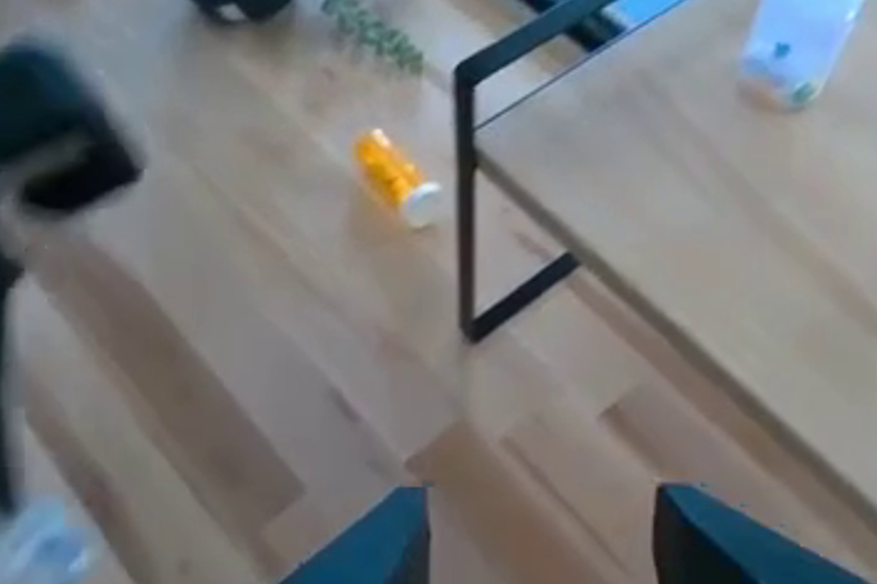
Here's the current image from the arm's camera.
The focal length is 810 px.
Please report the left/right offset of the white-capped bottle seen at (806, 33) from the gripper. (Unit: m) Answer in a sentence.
Compared with the fingertips, the white-capped bottle seen at (806, 33) sits off to the side by 0.109 m right.
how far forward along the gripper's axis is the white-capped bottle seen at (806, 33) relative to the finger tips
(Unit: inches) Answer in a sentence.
In the gripper's forward direction, the gap from the tips to the white-capped bottle seen at (806, 33) measures 8.7 in.
